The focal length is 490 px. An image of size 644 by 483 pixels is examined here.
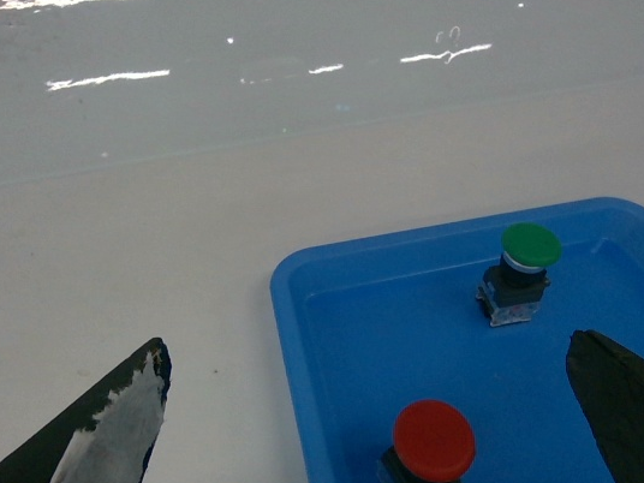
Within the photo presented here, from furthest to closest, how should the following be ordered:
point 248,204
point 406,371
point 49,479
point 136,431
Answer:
point 248,204 > point 406,371 > point 136,431 > point 49,479

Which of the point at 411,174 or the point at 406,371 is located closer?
the point at 406,371

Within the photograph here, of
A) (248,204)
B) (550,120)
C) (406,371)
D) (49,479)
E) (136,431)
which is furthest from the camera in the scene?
(550,120)

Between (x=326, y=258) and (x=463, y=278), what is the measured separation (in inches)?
4.46

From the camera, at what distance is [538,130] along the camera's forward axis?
562mm

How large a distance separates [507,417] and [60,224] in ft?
1.354

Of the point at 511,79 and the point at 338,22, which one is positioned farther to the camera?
the point at 511,79

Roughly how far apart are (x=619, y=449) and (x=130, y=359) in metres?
0.092

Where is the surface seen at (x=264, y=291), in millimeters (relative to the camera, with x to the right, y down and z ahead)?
(-45, 40, 392)

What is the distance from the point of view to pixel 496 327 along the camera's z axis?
35.7cm

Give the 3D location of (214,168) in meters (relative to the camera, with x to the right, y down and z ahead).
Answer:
(-0.113, -0.076, 0.520)

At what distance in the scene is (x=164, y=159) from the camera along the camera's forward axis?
53.7 cm

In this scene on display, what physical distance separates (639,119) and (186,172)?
52.9 centimetres

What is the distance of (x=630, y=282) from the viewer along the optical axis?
0.389 m

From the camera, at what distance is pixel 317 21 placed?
1.732 ft

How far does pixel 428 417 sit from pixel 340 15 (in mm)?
447

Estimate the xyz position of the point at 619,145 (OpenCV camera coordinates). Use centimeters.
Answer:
(33.0, -10.6, 53.5)

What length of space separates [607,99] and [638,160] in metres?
0.137

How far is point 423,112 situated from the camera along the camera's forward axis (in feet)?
1.966

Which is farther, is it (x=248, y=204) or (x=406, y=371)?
(x=248, y=204)

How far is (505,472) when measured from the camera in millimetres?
280

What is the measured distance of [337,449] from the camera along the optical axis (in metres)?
0.294

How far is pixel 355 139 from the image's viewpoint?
55.4 cm
